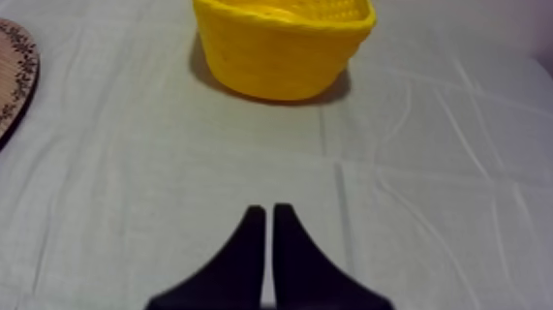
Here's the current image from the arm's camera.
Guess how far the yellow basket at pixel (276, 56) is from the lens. Approximately 32.7 centimetres.
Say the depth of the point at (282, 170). Approximately 33.1 centimetres.
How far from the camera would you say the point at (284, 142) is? Approximately 35.3 centimetres.
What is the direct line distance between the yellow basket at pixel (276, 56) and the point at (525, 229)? Approximately 32.7 centimetres.
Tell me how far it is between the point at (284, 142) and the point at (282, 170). Approximately 3.4 centimetres.
